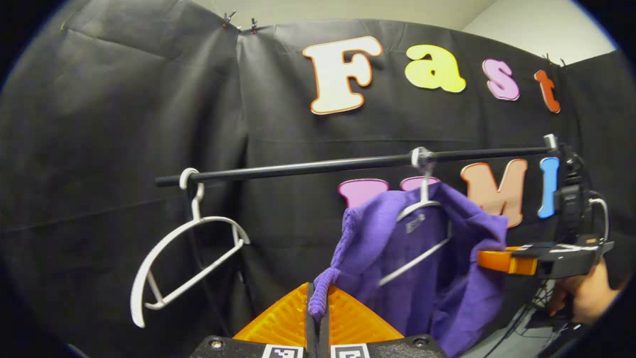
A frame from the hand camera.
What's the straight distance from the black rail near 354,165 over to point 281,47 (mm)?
681 mm

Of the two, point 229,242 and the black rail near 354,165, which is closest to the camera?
the black rail near 354,165

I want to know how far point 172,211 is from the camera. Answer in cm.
41.0 cm

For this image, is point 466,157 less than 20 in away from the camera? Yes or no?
yes

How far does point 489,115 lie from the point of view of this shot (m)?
0.598 m

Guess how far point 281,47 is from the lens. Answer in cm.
69.4 cm

